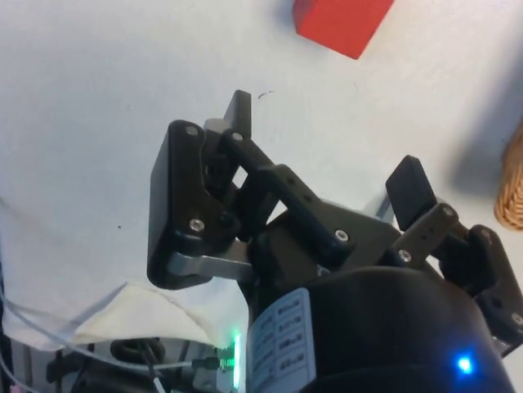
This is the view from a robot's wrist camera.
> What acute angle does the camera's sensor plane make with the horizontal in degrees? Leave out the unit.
38
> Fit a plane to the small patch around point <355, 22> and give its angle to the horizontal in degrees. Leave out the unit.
2
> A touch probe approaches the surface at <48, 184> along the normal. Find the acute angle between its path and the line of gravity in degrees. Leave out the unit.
0
